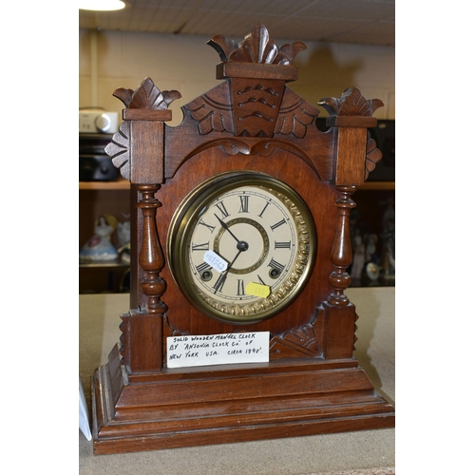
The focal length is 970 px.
Q: I'd like the distance from the camera to the white enamel dial at (242, 246). [centimeters]
A: 99.1 cm
Q: Between the walnut clock case at (244, 240) and the ceramic figurine at (100, 243), which is nearer the lens?
A: the walnut clock case
Q: Next, the distance between the ceramic figurine at (100, 243) and the white enamel dial at (242, 246). [centimeters]
A: 155.9 cm
Q: For this photo, is the surface at (271, 0) or the surface at (222, 230) closer to the camera?
A: the surface at (222, 230)
